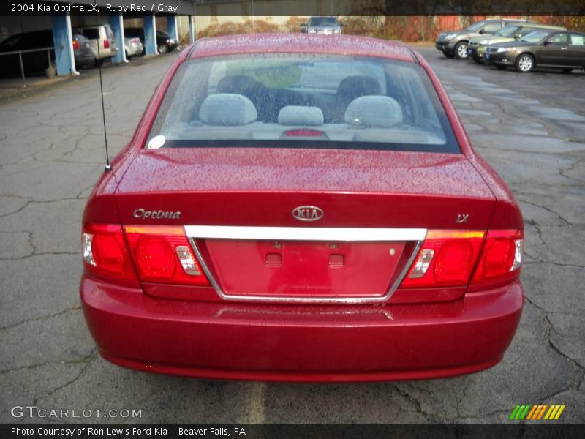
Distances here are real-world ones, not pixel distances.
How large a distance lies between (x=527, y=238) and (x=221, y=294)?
11.7ft

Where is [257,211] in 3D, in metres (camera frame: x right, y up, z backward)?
(-0.12, 0.03, -2.18)

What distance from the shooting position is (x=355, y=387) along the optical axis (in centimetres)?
296

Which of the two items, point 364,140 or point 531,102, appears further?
point 531,102

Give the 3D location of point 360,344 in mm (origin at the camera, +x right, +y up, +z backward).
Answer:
(245, -455, -2252)

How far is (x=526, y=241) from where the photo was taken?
5.03m

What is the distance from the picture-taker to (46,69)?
68.2 feet

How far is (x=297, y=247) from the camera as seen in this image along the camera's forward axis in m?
2.23

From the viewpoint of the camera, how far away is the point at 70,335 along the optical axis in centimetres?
343

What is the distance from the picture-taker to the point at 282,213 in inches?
85.7

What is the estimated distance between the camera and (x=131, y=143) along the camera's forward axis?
2.89 m

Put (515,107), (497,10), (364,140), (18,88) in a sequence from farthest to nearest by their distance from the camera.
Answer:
1. (497,10)
2. (18,88)
3. (515,107)
4. (364,140)

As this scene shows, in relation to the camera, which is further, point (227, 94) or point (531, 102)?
point (531, 102)

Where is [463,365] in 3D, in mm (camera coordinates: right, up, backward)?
(656, -558, -2375)

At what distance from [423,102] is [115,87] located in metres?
15.6

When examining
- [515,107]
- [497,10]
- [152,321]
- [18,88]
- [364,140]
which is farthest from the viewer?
[497,10]

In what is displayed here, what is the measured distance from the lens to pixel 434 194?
7.27 feet

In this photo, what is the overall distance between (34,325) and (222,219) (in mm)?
1909

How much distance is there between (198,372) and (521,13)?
45832 mm

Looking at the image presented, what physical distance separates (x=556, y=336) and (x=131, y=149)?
2508 millimetres

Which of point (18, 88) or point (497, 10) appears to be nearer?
point (18, 88)

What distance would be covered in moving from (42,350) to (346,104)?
204cm

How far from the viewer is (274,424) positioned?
8.83ft
